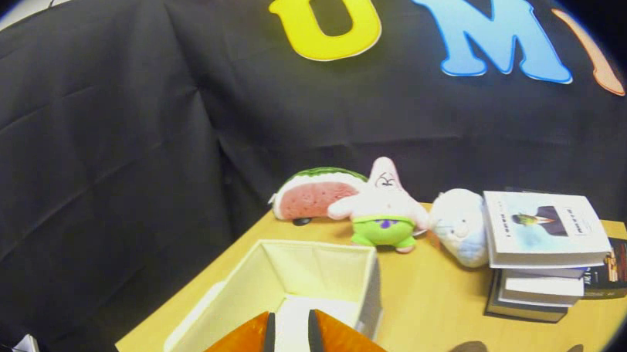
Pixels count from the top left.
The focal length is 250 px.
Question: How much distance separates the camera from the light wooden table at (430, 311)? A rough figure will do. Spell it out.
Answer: twenty-five centimetres

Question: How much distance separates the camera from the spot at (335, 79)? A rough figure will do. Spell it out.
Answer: fifty-three centimetres

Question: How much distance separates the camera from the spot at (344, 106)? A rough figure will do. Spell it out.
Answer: fifty-six centimetres

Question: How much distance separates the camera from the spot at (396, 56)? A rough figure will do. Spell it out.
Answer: forty-five centimetres

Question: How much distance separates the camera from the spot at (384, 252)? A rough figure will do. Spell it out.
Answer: thirty-nine centimetres

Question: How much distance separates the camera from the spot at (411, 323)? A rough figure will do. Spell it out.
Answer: twenty-four centimetres

